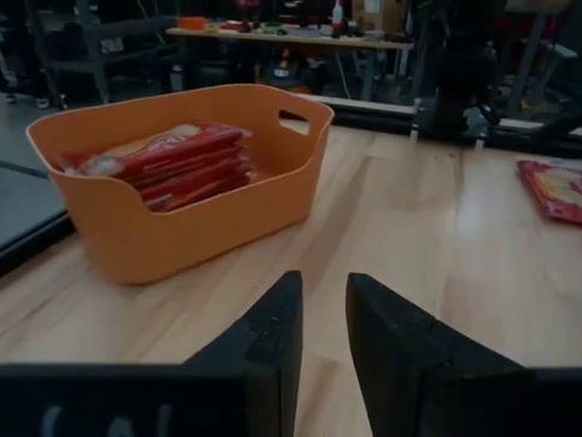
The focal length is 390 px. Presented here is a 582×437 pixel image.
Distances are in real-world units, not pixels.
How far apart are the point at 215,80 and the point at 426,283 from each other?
8.781 feet

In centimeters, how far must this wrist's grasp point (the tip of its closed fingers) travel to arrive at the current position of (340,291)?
25.0

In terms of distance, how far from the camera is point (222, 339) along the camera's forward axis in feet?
0.218

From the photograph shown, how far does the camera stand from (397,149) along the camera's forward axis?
640 mm

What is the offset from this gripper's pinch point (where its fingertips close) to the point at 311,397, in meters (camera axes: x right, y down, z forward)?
(0.003, 0.101, 0.155)

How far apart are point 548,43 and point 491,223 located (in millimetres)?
2370

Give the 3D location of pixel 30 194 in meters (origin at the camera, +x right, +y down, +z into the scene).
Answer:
(-1.431, -0.130, 2.148)

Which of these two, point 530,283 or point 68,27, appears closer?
point 530,283

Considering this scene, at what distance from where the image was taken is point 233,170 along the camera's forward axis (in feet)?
1.379

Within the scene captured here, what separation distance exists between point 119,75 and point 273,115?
3463 mm

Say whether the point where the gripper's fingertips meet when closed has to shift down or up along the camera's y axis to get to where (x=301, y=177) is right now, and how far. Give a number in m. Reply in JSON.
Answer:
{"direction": "up", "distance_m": 0.061}

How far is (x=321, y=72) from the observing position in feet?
9.098

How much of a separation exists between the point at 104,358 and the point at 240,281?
5.02 inches

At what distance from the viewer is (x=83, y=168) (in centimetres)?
36.5

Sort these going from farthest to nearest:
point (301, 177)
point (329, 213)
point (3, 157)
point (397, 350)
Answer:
point (3, 157) → point (329, 213) → point (301, 177) → point (397, 350)

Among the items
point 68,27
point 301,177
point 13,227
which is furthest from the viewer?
point 68,27

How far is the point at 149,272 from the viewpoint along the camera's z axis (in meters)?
0.349

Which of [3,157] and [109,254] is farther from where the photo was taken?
[3,157]

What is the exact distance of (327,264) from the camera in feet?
1.269

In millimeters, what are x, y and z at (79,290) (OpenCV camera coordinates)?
(-191, 65, 352)

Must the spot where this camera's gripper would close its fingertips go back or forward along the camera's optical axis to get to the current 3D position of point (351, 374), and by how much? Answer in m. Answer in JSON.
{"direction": "forward", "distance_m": 0.171}

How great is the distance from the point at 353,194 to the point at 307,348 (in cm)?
25.5

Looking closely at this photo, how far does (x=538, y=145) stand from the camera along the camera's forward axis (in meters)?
0.620

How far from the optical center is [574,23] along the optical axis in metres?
2.177

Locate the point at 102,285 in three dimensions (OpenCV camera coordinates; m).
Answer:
(-0.172, 0.061, 0.357)

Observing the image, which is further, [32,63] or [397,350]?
[32,63]

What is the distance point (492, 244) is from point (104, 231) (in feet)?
1.249
